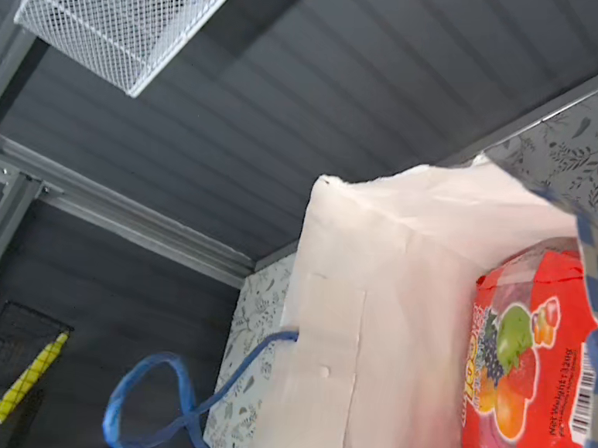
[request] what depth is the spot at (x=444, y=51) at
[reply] The camera is 59.8 centimeters from the spot at (x=444, y=51).
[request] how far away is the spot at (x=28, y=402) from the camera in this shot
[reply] 72.8 centimeters.
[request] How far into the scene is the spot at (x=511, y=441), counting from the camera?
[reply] 28.2 centimeters.
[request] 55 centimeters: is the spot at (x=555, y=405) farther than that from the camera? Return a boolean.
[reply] false
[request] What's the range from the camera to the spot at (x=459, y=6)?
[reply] Roughly 54.7 centimeters from the viewpoint.
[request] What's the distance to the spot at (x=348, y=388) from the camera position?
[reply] It's 32.5 centimeters away.
